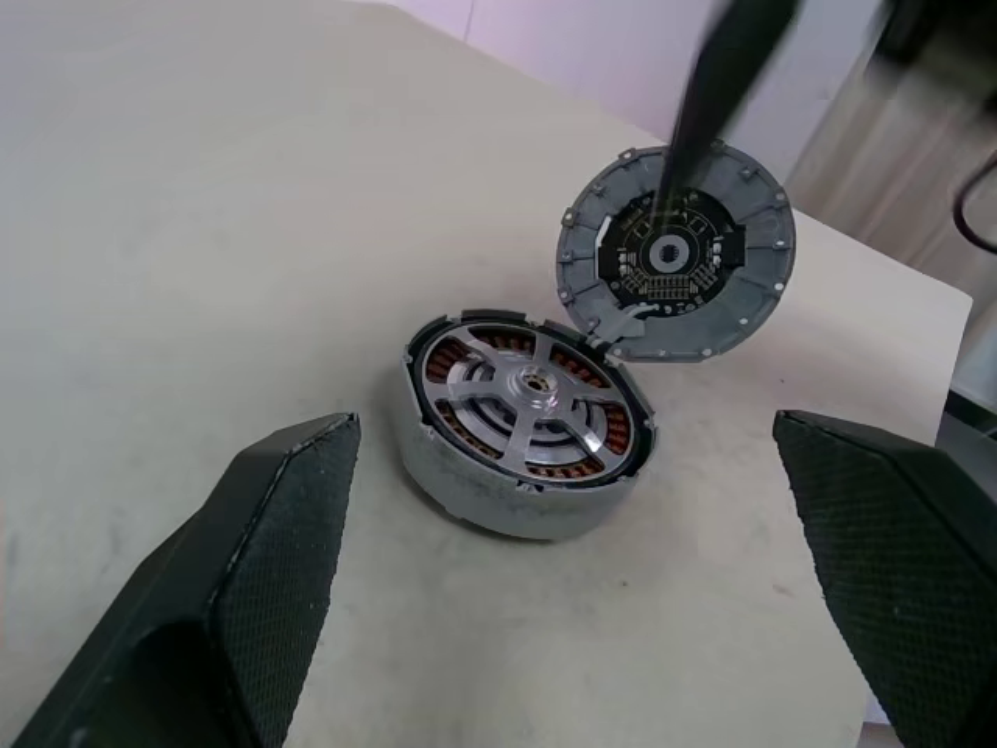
Please provide the camera-relative position of the lid as an (x, y, z) triple in m, using the convention x right, y down, z forward.
0.069, -0.034, 0.241

Measured from the camera, what are the coordinates of the round grey motor housing along x right, y down, z forward? Please use m.
0.008, 0.017, 0.209

